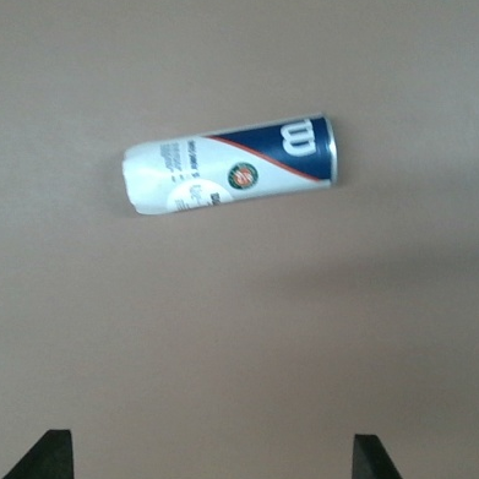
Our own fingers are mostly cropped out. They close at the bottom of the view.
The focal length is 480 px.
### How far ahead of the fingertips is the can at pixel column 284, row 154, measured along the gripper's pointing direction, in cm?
Approx. 31.6 centimeters.

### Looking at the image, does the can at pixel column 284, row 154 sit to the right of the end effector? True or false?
True.

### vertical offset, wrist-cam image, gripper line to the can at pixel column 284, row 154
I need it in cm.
That's 16.0 centimeters up, gripper frame.

